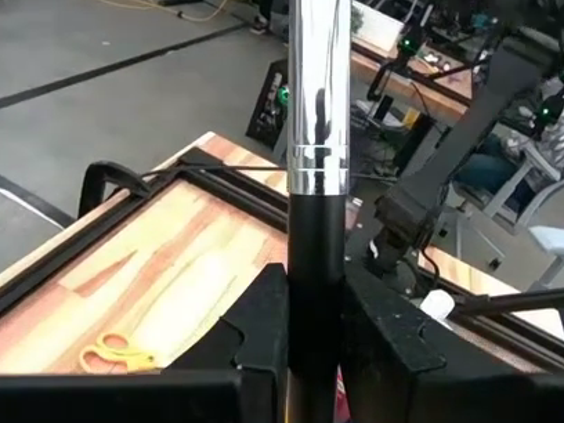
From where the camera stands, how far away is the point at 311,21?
0.086m

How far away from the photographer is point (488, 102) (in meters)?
0.602

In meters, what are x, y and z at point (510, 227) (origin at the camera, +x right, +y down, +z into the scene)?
(1.120, 0.077, 2.204)

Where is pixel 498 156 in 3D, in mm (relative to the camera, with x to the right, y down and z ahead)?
(1003, -254, 2084)

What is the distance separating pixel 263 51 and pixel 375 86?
2.879 meters

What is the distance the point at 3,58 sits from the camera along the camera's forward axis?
2.616 m

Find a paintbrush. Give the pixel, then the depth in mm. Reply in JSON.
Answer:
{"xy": [315, 119], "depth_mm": 89}

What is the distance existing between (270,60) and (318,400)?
4.367 m

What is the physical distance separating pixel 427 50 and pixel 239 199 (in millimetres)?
1674

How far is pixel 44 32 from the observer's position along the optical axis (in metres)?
3.089

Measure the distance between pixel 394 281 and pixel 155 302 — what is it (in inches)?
14.53

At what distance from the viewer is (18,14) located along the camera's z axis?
10.364 feet

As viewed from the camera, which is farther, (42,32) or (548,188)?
(42,32)

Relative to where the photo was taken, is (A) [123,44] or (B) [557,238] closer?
(B) [557,238]

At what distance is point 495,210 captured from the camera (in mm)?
2150

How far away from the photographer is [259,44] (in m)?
4.497

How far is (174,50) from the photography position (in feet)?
12.036

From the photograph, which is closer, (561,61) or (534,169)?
(561,61)
